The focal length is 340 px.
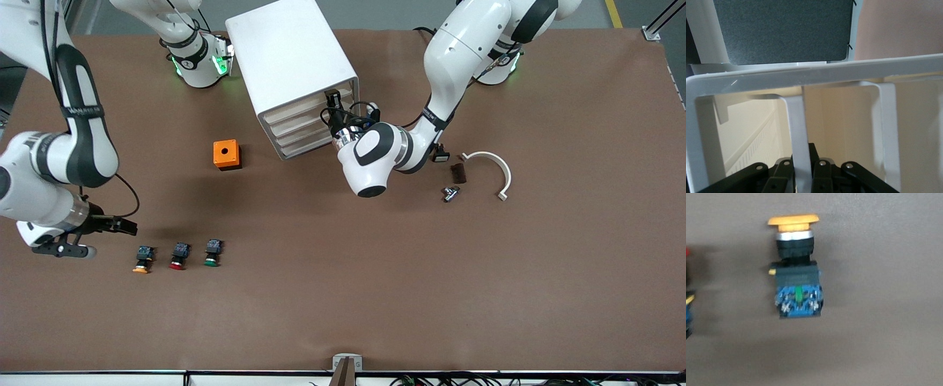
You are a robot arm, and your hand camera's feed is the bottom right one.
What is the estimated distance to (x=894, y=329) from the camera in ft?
0.978

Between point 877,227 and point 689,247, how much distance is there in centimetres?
15.9

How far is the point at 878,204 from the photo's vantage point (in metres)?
0.278

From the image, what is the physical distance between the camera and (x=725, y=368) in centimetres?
29.9

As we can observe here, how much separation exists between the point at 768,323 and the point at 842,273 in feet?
0.252

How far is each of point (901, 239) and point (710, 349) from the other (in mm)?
191

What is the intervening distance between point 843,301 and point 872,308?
26 mm

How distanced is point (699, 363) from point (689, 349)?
0.016 metres

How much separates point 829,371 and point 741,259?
0.125 m

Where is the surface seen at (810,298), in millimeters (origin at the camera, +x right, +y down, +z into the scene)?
(-3, 7, 262)

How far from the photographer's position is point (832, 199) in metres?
0.276

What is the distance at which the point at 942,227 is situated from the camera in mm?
284

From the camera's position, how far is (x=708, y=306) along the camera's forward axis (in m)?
0.288

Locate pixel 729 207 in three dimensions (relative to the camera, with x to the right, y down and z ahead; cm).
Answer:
(-7.0, -6.8, 27.4)

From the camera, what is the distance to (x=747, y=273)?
28.5 cm

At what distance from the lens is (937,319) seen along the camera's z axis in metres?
0.298

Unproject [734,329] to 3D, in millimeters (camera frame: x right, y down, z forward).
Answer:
(-70, 35, 293)

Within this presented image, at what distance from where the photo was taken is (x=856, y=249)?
284mm
